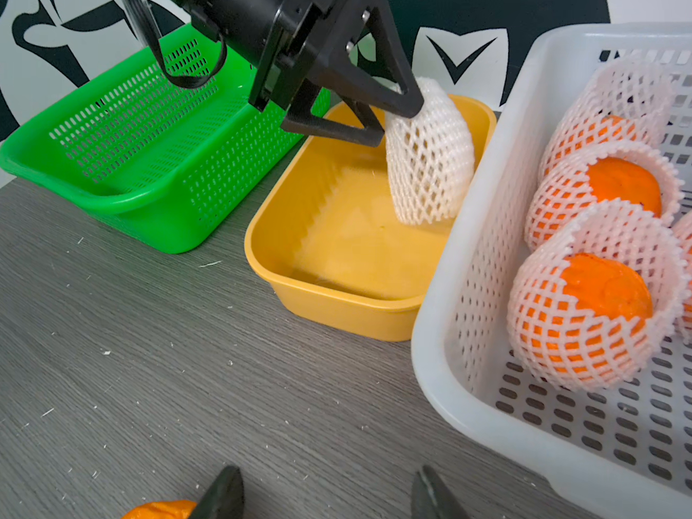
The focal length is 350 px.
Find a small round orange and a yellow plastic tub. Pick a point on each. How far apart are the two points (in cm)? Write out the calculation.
Small round orange: pixel (621, 180), depth ≈ 22.3 cm
Yellow plastic tub: pixel (346, 266), depth ≈ 31.9 cm
Difference across the image ≈ 17.6 cm
Depth difference = 31.9 − 22.3 = 9.6 cm
Distance = √(difference across the image² + depth difference²) = √(17.6² + 9.6²) = 20.0 cm
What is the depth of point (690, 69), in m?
0.27
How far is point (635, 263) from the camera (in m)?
0.18
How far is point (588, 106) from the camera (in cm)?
26.3
